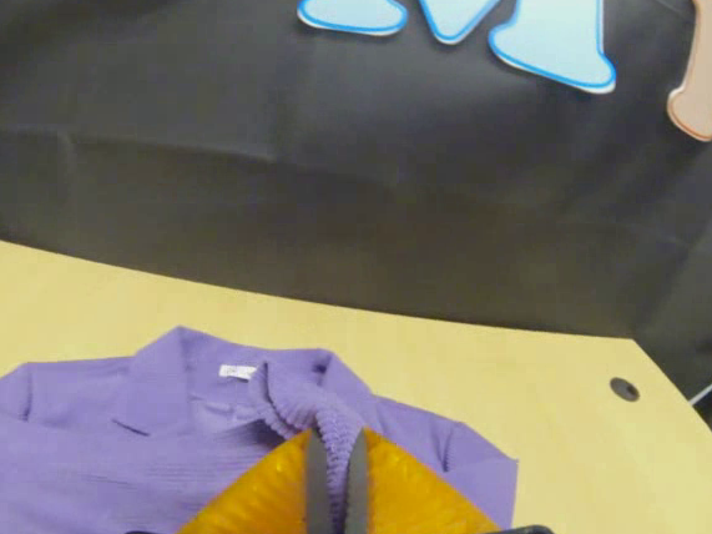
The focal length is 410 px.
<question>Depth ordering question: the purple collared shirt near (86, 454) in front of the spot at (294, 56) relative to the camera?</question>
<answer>Yep</answer>
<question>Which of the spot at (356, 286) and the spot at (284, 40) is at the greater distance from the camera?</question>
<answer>The spot at (356, 286)</answer>
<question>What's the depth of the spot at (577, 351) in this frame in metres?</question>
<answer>Approx. 0.574 m</answer>
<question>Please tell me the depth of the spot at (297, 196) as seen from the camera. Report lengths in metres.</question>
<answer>Approx. 0.492 m</answer>
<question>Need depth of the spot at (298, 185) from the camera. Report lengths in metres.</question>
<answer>Approx. 0.485 m</answer>
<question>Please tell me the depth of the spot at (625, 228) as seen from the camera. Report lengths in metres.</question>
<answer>Approx. 0.527 m</answer>
